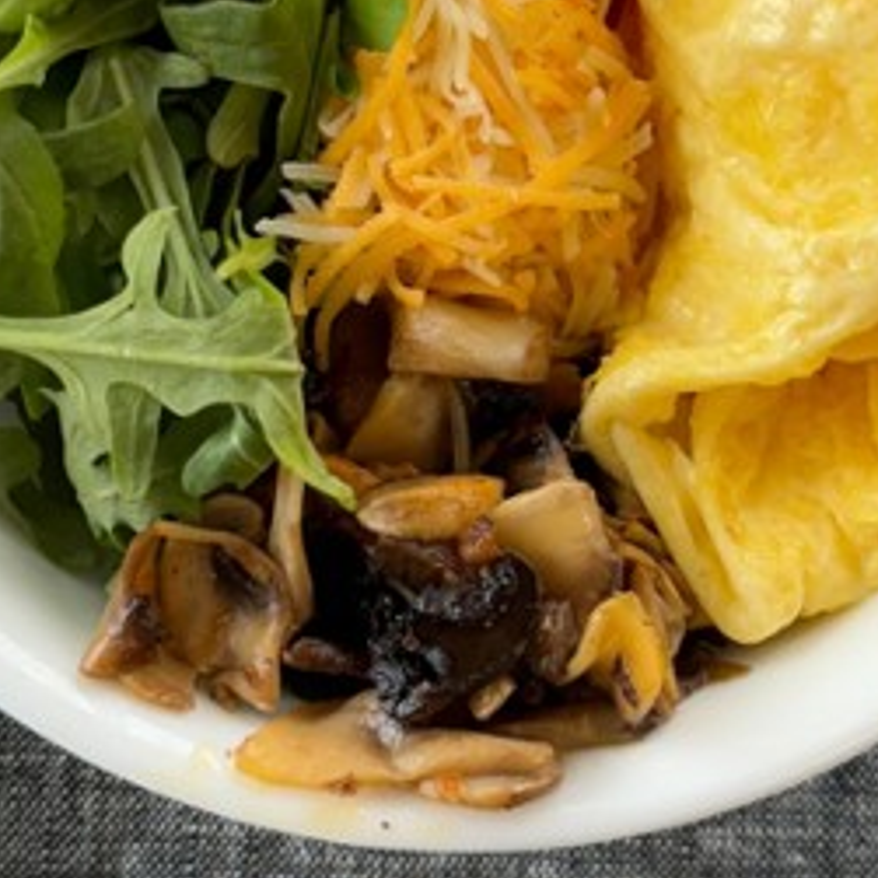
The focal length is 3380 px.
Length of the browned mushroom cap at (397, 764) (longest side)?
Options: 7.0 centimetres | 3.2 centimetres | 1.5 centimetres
3.2 centimetres
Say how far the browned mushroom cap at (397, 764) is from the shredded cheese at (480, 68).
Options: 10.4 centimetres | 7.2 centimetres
7.2 centimetres
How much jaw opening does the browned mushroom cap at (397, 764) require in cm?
0.9 centimetres.
